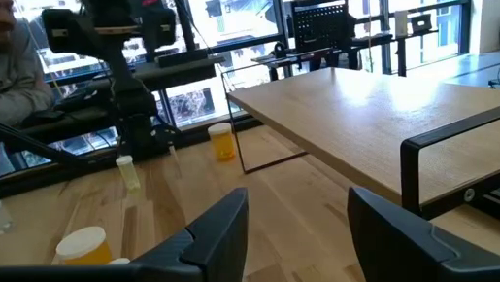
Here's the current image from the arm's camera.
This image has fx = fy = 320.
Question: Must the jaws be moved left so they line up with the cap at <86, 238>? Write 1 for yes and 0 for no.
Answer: 1

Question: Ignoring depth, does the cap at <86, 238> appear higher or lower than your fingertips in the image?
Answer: Lower.

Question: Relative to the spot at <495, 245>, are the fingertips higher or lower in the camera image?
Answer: Higher.

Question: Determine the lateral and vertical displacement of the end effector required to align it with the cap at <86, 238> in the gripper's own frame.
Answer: Left by 20.7 centimetres / down by 15.1 centimetres.

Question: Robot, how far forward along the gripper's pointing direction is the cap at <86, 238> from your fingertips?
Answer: 17.8 centimetres.

